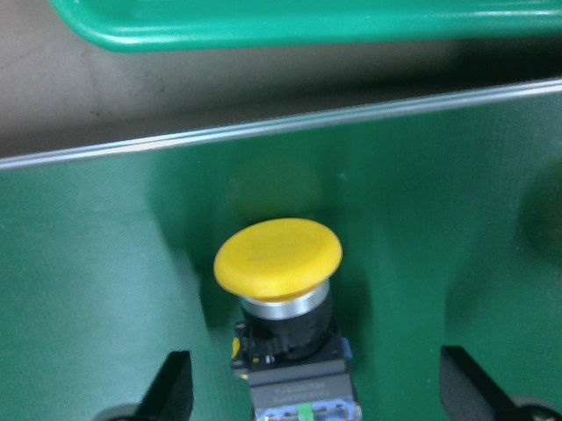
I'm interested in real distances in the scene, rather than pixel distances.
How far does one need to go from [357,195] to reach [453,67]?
97 mm

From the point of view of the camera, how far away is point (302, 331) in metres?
0.13

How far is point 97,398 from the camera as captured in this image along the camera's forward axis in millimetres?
162

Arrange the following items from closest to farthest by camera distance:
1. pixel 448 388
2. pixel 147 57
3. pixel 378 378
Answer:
pixel 448 388 → pixel 378 378 → pixel 147 57

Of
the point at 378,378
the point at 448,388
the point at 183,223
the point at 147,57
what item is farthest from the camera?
the point at 147,57

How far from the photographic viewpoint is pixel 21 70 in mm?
184

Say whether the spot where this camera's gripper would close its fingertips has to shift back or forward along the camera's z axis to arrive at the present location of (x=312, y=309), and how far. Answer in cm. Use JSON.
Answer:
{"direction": "back", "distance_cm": 3.0}

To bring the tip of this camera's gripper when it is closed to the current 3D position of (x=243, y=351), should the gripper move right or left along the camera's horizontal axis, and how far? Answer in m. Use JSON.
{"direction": "left", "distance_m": 0.025}

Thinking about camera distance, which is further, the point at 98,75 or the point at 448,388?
the point at 98,75

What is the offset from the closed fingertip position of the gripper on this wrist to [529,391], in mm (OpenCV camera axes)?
(91, 17, 9)

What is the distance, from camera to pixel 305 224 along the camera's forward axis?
137mm

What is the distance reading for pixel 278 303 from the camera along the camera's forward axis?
0.13 metres

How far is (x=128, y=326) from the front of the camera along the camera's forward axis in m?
0.15

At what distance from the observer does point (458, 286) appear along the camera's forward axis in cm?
15.3

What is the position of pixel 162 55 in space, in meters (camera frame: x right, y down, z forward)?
(-0.056, -0.069, 0.184)

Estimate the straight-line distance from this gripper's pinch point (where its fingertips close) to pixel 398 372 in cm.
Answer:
3.5

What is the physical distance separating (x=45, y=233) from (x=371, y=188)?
11.3 centimetres

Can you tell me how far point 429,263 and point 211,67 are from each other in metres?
0.13

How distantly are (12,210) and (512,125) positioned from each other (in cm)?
16.8

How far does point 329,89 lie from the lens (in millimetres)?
192

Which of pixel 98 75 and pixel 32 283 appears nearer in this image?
pixel 32 283

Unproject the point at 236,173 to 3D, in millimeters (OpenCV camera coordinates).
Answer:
(-17, -12, 135)

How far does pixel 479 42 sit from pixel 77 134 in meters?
0.19

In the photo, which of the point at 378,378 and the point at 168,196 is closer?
the point at 168,196

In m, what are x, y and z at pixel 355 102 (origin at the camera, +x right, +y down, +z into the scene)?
(0.033, -0.051, 0.195)

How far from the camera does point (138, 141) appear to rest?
0.434ft

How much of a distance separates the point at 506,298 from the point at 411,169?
2.59 inches
